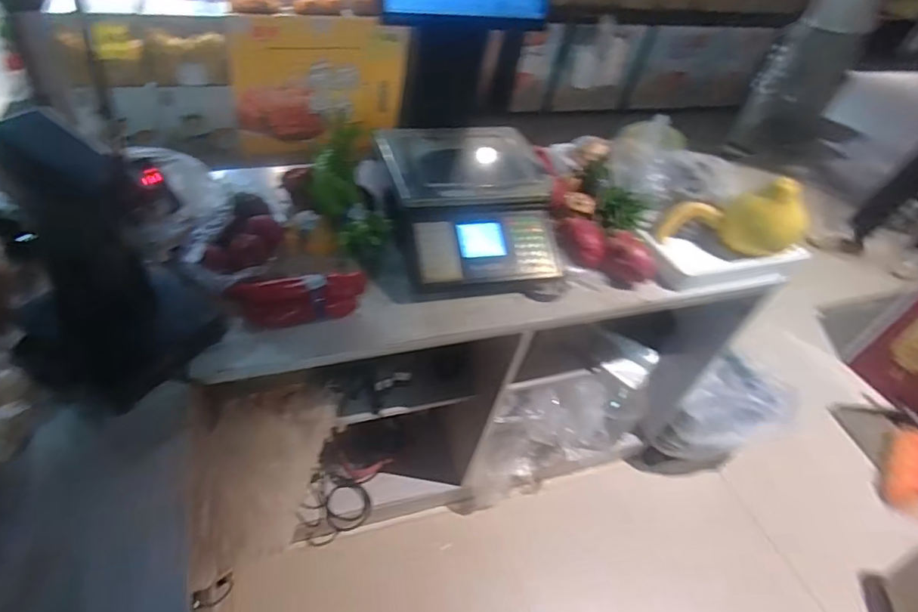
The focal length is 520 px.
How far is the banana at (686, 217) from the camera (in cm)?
121.0
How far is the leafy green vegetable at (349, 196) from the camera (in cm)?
114.7
